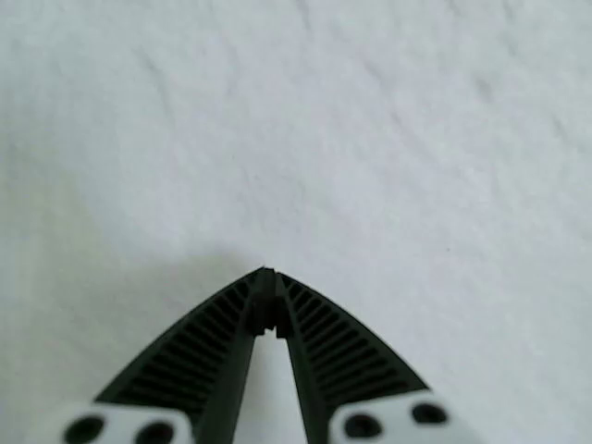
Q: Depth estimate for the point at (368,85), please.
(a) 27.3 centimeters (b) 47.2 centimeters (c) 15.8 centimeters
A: (c)
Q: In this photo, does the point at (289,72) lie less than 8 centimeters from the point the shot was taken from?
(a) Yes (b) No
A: (b)
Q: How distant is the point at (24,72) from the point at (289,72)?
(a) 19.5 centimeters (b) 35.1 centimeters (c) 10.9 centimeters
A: (c)
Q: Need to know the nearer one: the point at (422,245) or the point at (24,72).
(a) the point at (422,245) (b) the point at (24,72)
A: (a)
